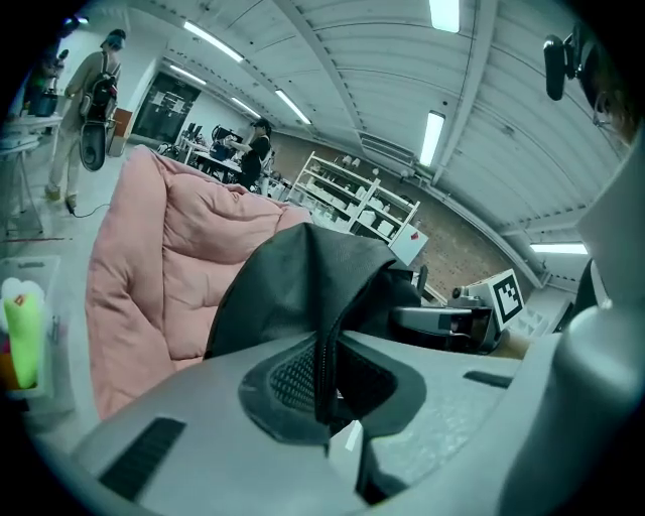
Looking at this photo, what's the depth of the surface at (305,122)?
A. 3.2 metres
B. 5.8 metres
A
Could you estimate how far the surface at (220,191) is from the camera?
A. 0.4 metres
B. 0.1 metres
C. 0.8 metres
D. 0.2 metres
A
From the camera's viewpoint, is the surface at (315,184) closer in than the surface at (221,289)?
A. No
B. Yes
A
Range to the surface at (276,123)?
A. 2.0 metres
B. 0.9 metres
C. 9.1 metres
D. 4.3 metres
D
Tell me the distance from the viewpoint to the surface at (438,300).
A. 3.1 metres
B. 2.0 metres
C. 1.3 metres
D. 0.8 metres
A
